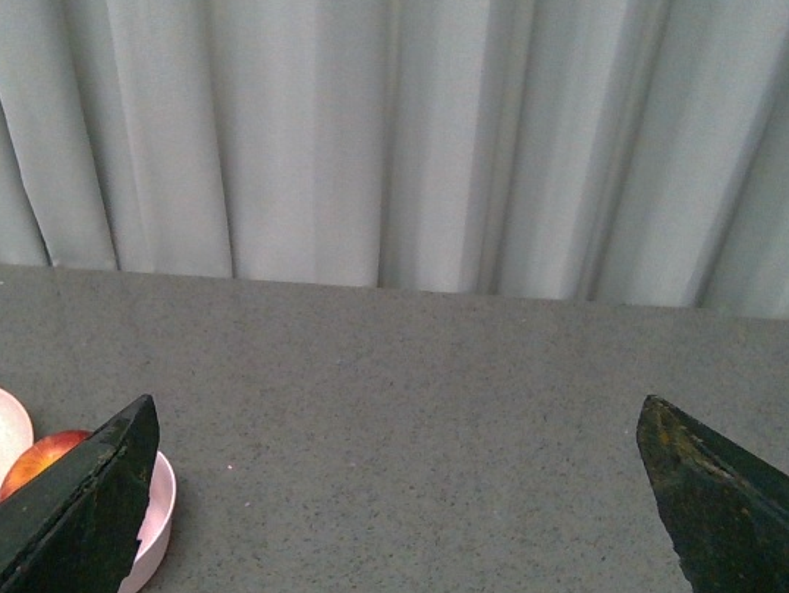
I can touch the bowl at (x=154, y=529) with my fingertips by moving 13 cm left, 26 cm down and 17 cm forward.
